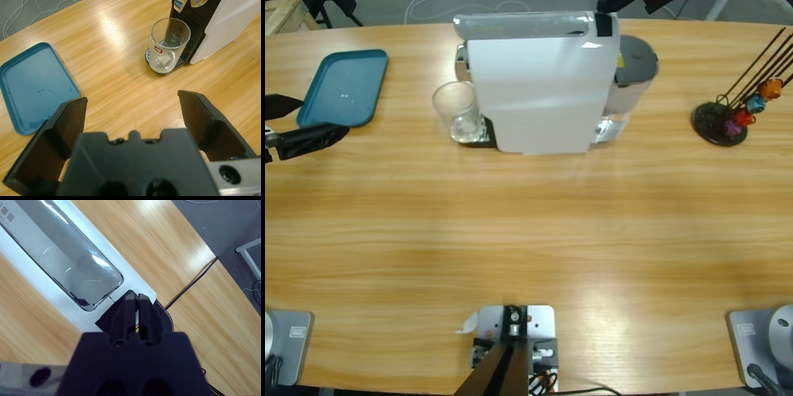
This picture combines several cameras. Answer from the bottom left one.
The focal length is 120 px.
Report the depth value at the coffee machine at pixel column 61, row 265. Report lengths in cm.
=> 11.2 cm
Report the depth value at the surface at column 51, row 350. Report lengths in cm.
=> 29.8 cm
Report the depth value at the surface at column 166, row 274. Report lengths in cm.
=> 36.7 cm
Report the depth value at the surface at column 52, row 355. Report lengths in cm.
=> 29.9 cm
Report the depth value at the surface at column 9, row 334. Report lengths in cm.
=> 28.0 cm
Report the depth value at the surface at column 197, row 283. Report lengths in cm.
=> 38.7 cm
